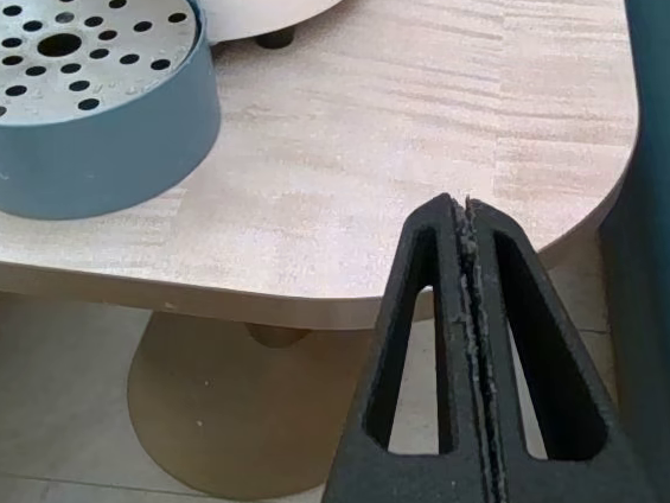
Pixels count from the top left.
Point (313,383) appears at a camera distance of 112 cm.
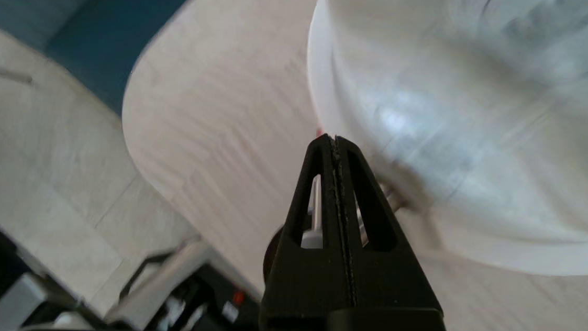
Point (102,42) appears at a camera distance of 91 cm.
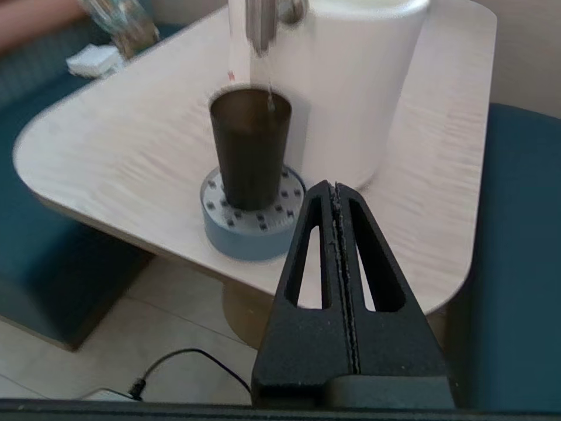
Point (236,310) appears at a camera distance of 119 cm.
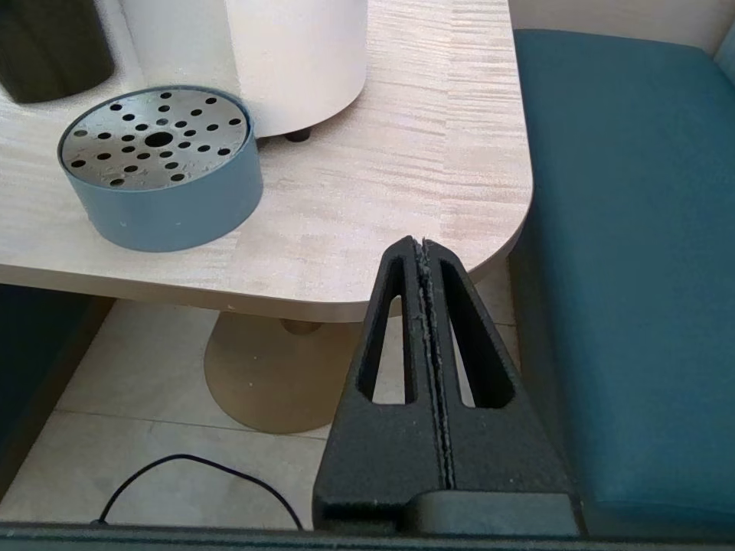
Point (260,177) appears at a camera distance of 35 cm.
